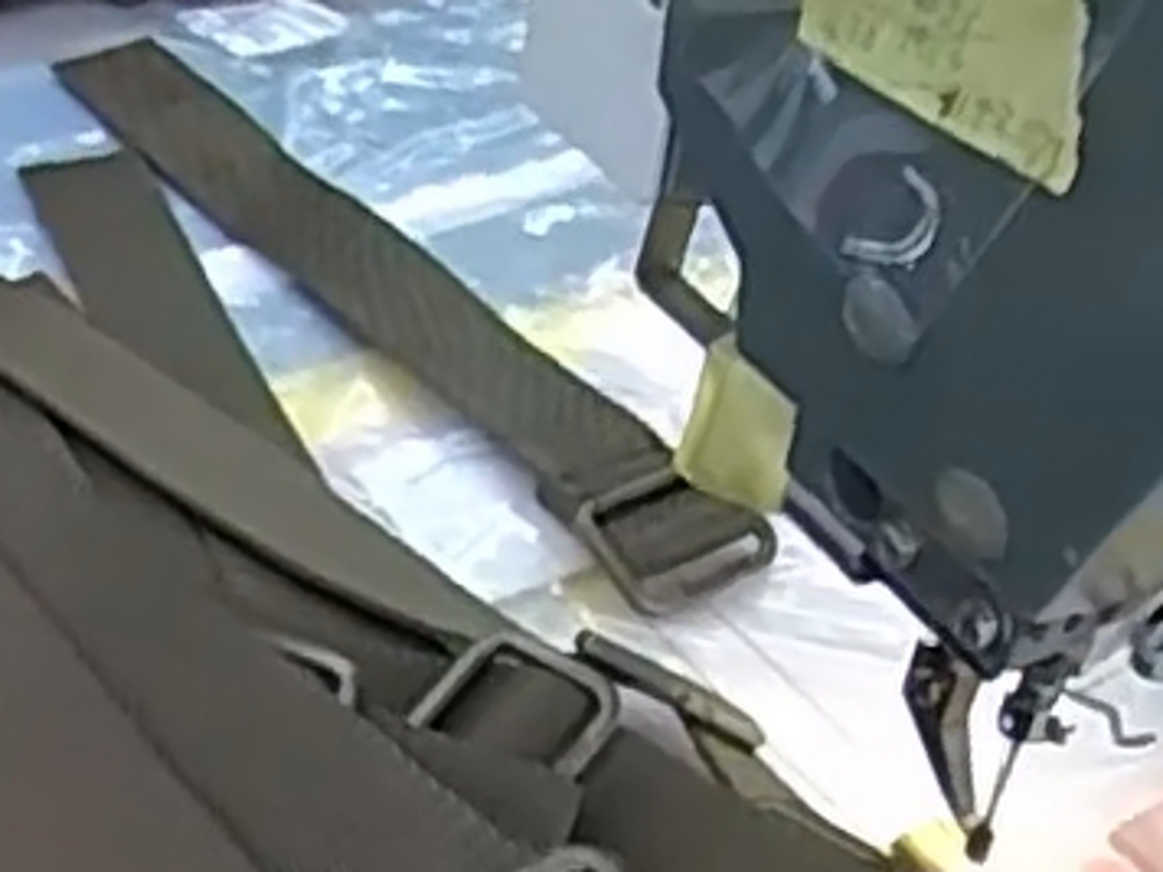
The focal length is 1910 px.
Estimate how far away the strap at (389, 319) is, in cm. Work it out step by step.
Edge pixels: (73, 59), (726, 584)
Real size ≈ 21.2 cm
Size in the image = √((726 − 73)² + (584 − 59)²) = 838 px
Depth = focal length × real size ÷ size in the image = 1910 × 21.2 ÷ 838 = 48.3 cm
